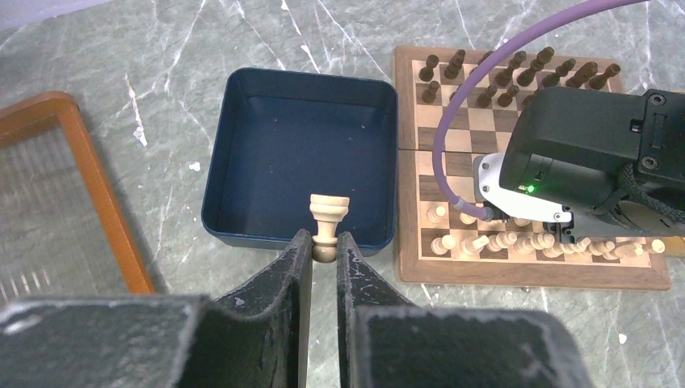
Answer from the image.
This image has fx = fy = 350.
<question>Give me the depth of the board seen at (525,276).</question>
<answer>0.359 metres.</answer>
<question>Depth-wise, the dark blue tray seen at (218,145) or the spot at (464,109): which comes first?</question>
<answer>The dark blue tray seen at (218,145).</answer>
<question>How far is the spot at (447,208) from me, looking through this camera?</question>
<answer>0.376 metres.</answer>
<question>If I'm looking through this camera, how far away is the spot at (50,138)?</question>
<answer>0.393 metres.</answer>
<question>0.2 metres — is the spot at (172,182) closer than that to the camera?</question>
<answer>No.</answer>
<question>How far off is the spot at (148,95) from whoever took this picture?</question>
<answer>0.422 metres.</answer>
